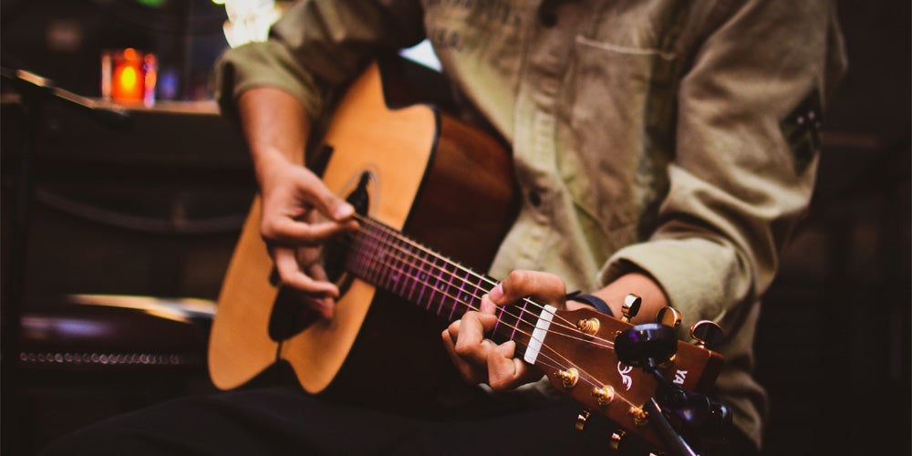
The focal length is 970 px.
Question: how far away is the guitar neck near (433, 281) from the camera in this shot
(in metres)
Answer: About 0.820 metres.

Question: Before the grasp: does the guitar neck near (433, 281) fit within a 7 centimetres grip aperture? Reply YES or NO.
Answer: YES

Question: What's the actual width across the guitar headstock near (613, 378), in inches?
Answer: I'd say 2.7 inches.

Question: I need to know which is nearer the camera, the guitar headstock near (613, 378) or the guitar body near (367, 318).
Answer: The guitar headstock sits closer.

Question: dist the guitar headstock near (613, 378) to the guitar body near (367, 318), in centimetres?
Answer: roughly 27.5 centimetres

